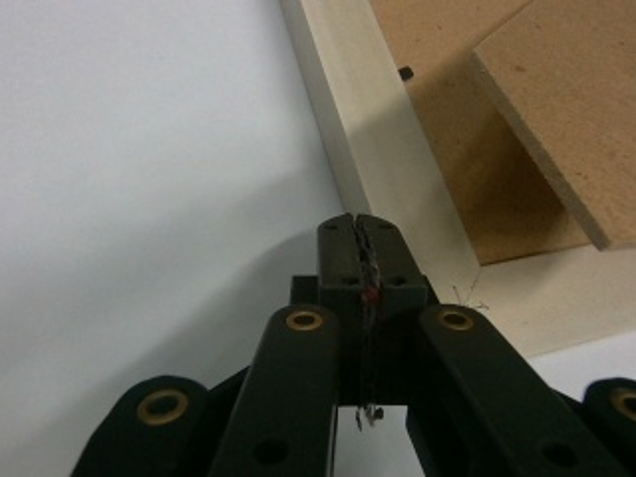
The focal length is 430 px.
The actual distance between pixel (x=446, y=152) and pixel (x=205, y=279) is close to 9.5 cm.
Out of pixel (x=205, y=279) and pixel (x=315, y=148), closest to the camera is pixel (x=205, y=279).
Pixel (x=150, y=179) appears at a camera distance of 14.6 cm.
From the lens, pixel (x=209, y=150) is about 15.3 cm away.
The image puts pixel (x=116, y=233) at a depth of 13.8 cm.
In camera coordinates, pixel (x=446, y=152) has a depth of 15.6 cm.
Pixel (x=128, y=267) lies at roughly 13.5 cm from the camera.
